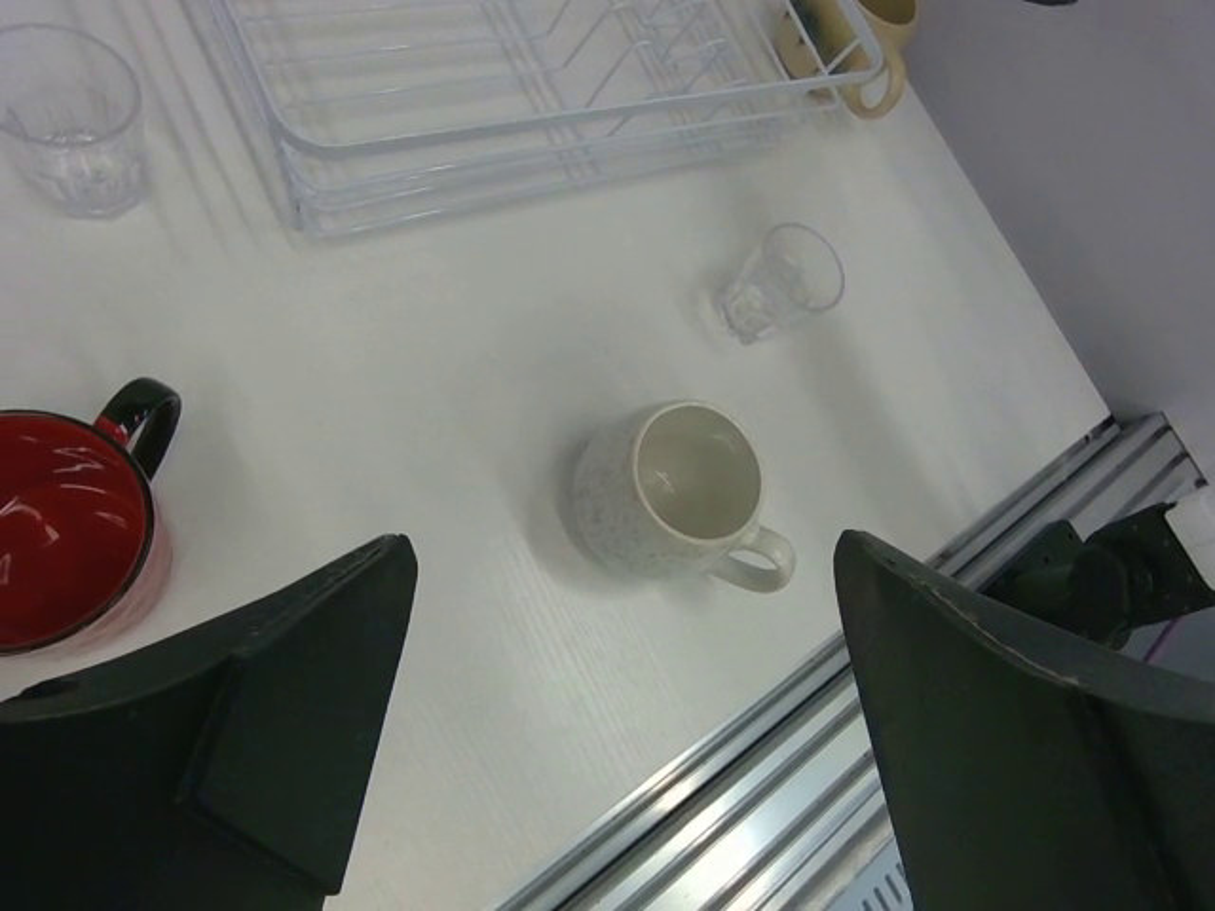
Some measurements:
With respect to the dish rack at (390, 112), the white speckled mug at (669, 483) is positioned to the right in the frame.
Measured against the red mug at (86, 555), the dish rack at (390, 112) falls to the right in the image.
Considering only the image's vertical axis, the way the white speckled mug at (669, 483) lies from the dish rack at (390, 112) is down.
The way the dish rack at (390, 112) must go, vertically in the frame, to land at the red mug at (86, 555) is down.
